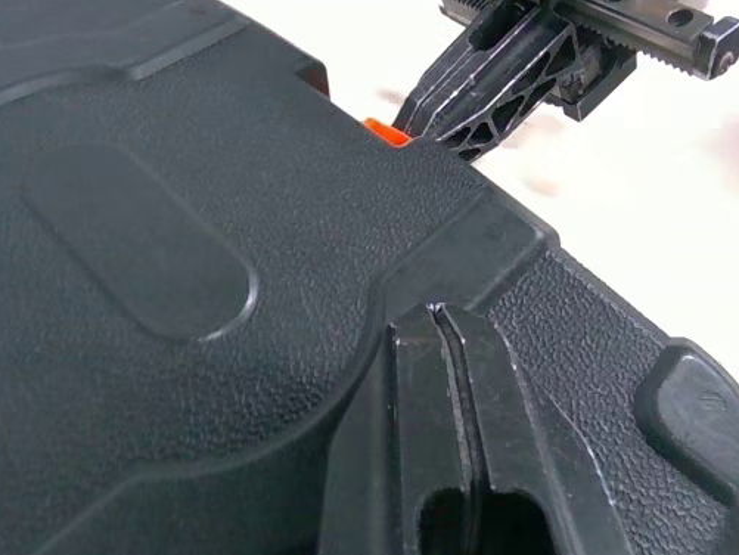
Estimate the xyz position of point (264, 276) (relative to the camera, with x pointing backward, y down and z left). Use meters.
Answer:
(-0.109, 0.000, 0.019)

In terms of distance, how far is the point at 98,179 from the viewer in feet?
0.390

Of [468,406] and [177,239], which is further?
[177,239]

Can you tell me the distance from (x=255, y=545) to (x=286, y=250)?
0.174 feet

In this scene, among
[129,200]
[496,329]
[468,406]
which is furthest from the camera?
[129,200]

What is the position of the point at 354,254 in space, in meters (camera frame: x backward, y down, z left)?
(-0.113, -0.004, 0.003)

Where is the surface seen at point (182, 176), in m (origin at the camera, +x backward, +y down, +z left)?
(-0.121, -0.021, 0.038)

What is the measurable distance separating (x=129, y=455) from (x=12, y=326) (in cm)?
3.2

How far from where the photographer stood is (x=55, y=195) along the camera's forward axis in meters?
0.116

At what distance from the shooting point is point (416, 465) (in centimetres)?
6.0

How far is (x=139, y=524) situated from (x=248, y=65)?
10.7 cm

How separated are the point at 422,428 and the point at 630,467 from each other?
5.3cm

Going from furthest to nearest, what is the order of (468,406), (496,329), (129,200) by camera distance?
(129,200), (496,329), (468,406)

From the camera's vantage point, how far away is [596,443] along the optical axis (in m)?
0.096

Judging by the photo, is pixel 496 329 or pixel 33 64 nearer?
pixel 496 329

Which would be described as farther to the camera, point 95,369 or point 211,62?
point 211,62

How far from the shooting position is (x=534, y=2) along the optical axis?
16.3 centimetres

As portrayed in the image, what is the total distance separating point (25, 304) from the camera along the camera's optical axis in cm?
10.3

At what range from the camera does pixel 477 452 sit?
6.2cm

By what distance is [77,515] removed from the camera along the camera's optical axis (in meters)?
0.085

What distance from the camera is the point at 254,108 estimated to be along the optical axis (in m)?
0.137

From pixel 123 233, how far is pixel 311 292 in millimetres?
38

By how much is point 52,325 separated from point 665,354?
0.363ft
